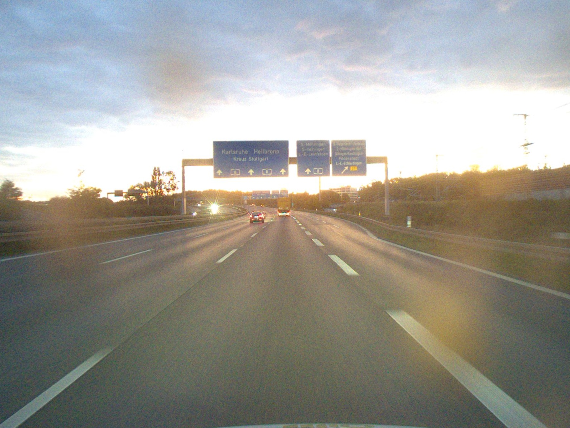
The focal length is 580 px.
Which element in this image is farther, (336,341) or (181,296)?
(181,296)

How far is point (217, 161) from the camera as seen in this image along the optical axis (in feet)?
224

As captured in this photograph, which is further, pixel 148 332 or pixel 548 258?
pixel 548 258

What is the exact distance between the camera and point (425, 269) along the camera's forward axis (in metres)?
15.6

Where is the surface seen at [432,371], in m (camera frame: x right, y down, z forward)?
(1.46, 1.49, 5.69)

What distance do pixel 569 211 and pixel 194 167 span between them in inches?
1752

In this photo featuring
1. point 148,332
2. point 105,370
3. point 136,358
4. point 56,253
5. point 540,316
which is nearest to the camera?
point 105,370

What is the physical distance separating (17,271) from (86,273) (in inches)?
79.4

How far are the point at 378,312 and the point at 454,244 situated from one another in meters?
13.5

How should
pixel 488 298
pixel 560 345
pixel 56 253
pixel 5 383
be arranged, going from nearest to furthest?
pixel 5 383 → pixel 560 345 → pixel 488 298 → pixel 56 253

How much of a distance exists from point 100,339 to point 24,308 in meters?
3.20

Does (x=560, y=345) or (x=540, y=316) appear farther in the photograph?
(x=540, y=316)

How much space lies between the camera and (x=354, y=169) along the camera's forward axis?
68590 millimetres

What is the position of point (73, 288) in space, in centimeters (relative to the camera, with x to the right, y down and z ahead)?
(-440, 147, 1207)

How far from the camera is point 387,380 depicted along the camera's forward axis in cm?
538

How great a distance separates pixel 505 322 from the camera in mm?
8152

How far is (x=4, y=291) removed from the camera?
1158 centimetres

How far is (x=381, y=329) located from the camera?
305 inches

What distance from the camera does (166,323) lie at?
26.7 feet

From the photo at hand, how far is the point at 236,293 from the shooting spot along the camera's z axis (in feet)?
37.2

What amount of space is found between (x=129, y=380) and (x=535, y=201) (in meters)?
42.2

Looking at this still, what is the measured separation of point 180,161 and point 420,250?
162ft

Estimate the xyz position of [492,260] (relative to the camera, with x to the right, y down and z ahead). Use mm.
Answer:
(6220, 1330, 17136)
